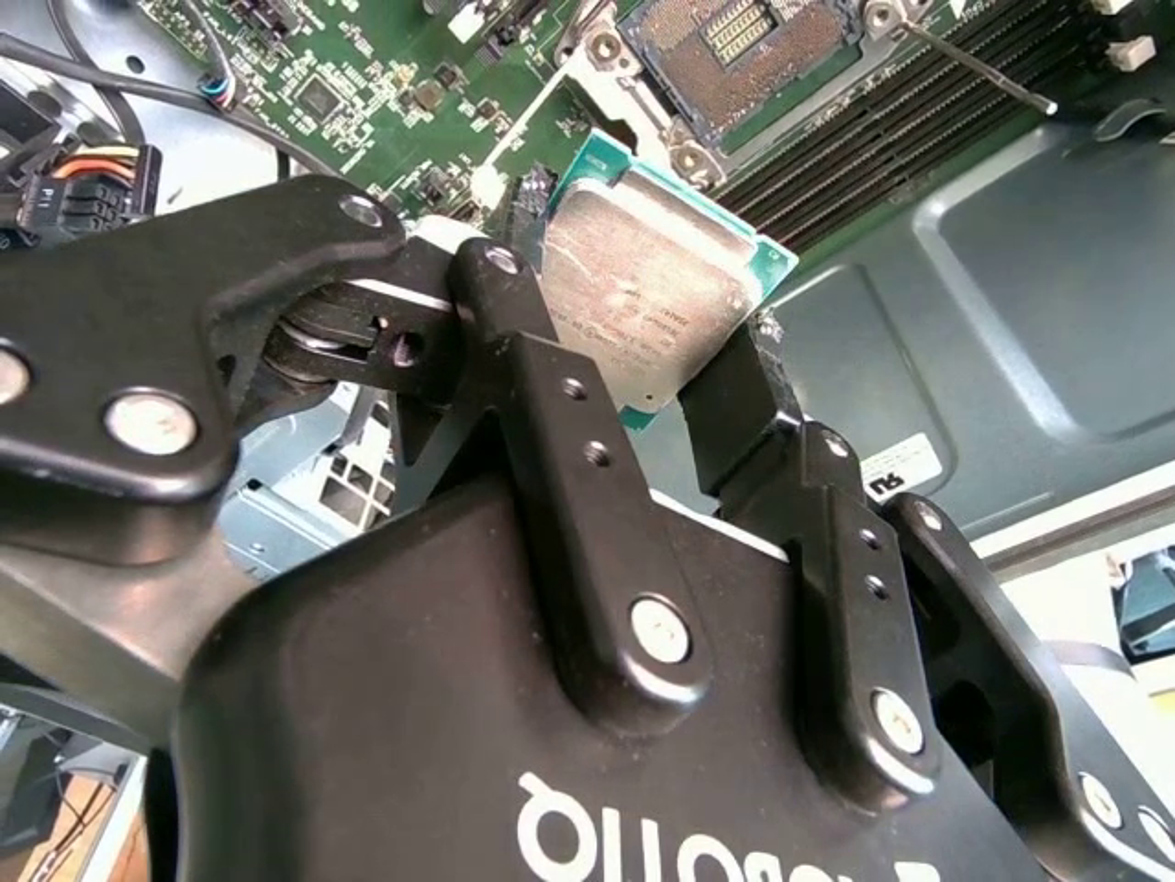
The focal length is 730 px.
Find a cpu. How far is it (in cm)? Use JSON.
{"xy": [647, 296], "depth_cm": 14.5}
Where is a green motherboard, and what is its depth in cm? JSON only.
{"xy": [351, 94], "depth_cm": 23.8}
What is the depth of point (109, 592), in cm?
6.2
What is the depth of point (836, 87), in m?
0.23
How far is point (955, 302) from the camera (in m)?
0.23
